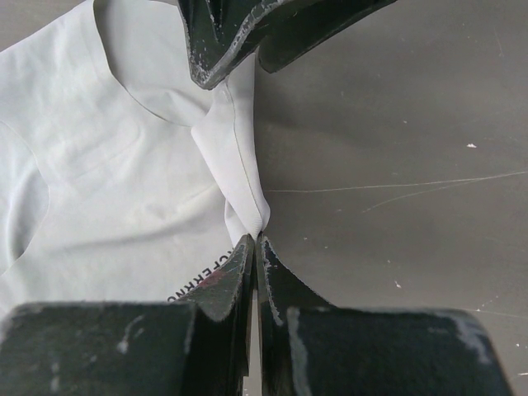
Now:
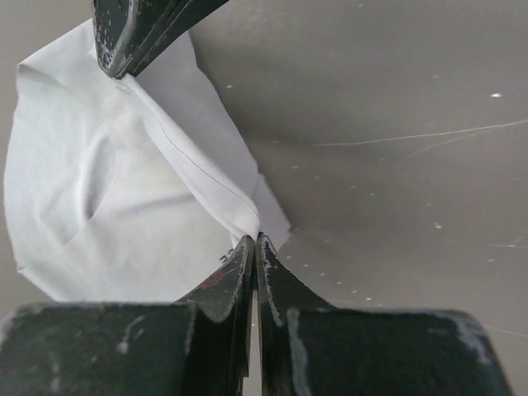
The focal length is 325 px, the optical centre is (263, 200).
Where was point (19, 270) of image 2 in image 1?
out of view
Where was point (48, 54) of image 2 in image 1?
out of view
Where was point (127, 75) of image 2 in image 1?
moved
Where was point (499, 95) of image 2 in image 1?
[475, 146]
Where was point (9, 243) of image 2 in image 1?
out of view
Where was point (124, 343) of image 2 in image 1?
on the gripper
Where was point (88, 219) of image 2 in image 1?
[17, 256]
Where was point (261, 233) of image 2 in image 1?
on the gripper
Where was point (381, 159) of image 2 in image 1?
[338, 209]
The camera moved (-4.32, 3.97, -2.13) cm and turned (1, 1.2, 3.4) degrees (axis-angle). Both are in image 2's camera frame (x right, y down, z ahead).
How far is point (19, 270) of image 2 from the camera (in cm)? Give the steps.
In image 1: out of view, so can't triangulate
Estimated depth ≈ 24.2 cm
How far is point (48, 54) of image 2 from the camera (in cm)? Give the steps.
In image 1: out of view, so can't triangulate
Estimated depth ≈ 23.4 cm
